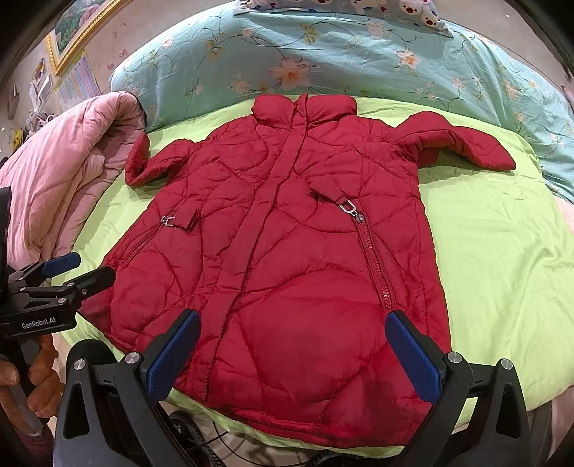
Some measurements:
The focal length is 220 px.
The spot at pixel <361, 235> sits 0.27 m from the camera.
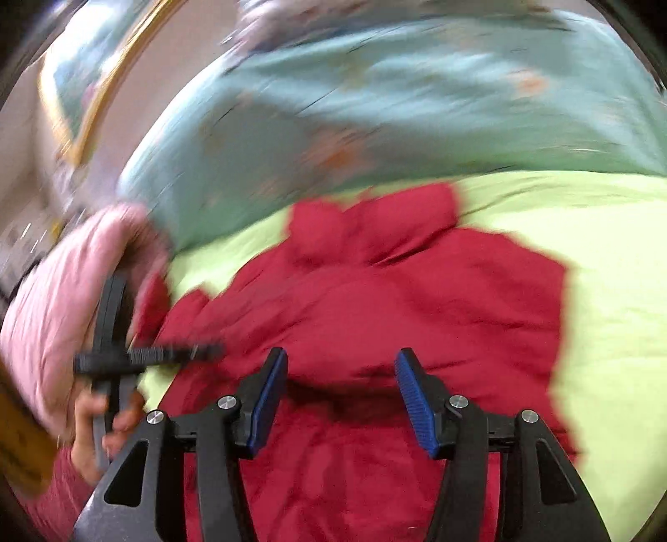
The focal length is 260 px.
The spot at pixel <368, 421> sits 0.21 m from the camera.
